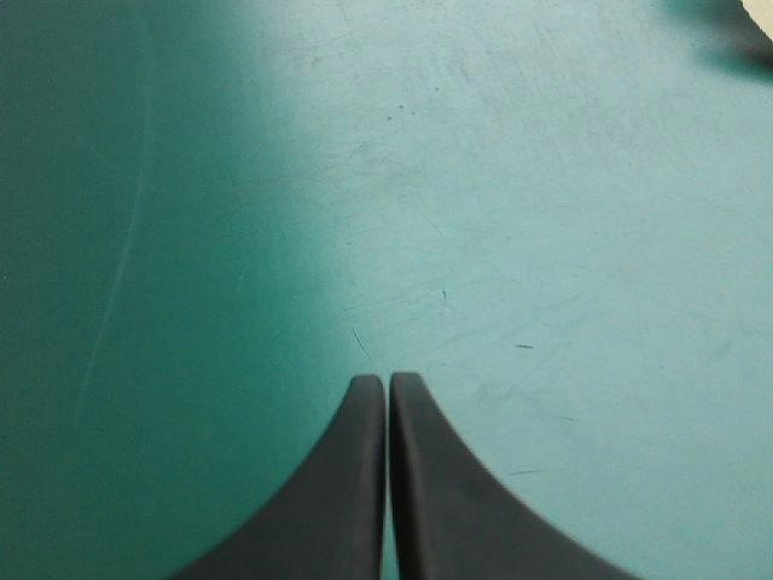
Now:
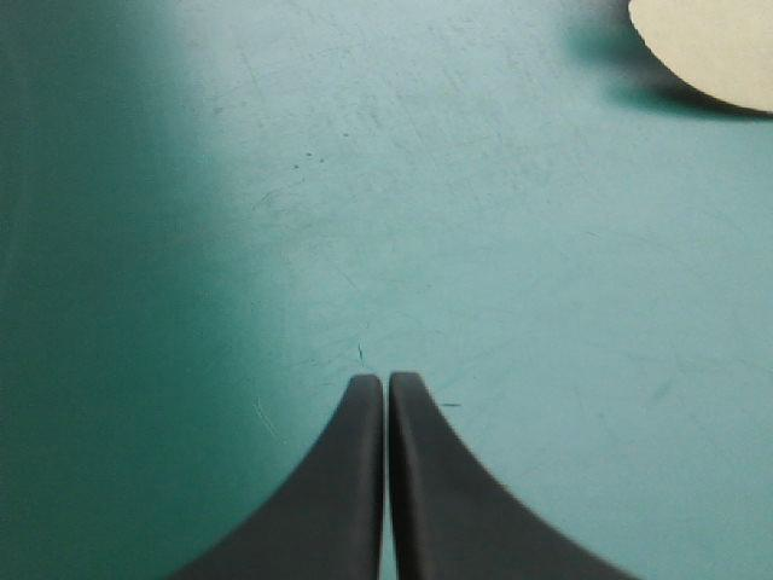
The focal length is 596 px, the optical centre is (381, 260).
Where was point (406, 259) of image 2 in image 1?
[489, 211]
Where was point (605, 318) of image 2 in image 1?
[675, 278]
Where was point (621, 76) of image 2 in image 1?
[714, 39]
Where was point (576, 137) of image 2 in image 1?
[663, 100]
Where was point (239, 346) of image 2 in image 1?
[337, 280]
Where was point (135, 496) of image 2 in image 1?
[253, 397]
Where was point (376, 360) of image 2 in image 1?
[458, 301]
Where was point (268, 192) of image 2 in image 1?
[363, 141]
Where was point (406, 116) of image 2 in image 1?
[495, 72]
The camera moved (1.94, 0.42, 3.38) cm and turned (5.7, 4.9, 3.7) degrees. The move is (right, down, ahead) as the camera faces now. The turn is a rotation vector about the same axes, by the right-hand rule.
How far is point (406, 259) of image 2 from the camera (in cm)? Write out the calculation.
Match in image 1: (489, 211)
Lens distortion: small
Corrected for the turn = (489, 211) rotated by (-5.7, -4.9, -3.7) degrees = (435, 265)
Shift in x = 435 - 406 = 29 px
Pixels from centre = 435 - 381 = 54 px
Depth = (focal length * move right - pixels from centre * move ahead) / shift = (596 * 1.94 - 54 * 3.38) / 29 = (1156.24 - 182.52) / 29 = 973.72 / 29 = 33.6 cm
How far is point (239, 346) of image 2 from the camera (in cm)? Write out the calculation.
Match in image 1: (337, 280)
Lens distortion: small
Corrected for the turn = (337, 280) rotated by (-5.7, -4.9, -3.7) degrees = (288, 345)
Shift in x = 288 - 239 = 49 px
Pixels from centre = 288 - 381 = -93 px
Depth = (focal length * move right - pixels from centre * move ahead) / shift = (596 * 1.94 - (-93) * 3.38) / 49 = (1156.24 - (-314.34)) / 49 = 1470.58 / 49 = 30.0 cm
